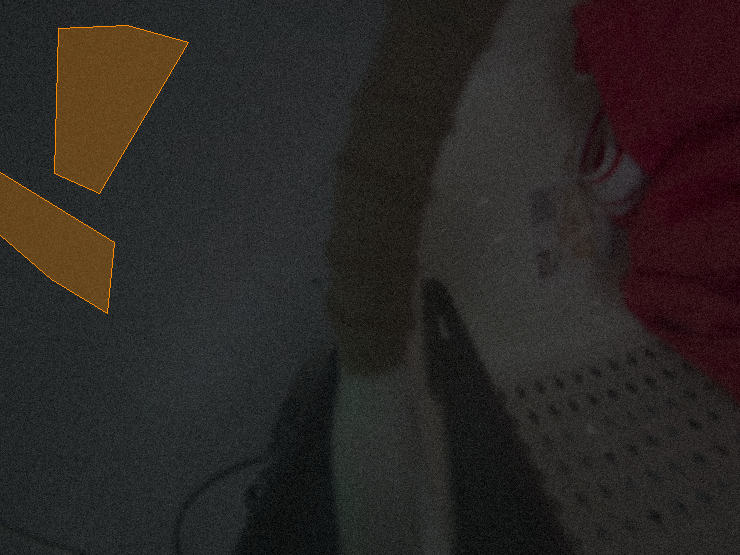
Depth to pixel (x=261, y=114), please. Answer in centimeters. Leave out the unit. 40.8
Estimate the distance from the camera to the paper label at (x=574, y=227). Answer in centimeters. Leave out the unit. 39.9
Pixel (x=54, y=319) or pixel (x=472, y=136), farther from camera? pixel (x=54, y=319)
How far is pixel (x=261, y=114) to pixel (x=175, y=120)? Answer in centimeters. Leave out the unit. 8.9
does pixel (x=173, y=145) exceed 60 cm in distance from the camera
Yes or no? No
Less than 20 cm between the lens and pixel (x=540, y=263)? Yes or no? No
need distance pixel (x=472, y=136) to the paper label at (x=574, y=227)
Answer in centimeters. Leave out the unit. 15.5
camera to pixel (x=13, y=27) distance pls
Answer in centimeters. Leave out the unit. 39.6
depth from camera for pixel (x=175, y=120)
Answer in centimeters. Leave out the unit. 41.1
